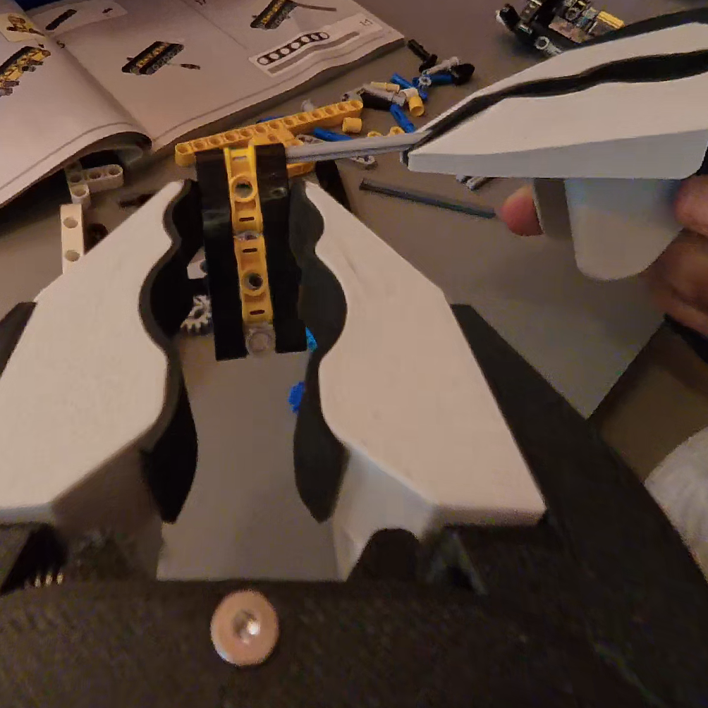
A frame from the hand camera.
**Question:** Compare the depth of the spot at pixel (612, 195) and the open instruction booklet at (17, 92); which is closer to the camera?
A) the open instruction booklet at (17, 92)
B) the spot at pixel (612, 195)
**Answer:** B

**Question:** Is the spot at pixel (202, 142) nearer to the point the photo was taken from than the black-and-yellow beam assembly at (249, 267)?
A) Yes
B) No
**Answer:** B

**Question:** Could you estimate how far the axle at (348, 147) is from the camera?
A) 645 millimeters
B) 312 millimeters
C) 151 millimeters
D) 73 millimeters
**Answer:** C

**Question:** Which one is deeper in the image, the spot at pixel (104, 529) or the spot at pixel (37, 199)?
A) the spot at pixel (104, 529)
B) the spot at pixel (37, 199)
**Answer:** B

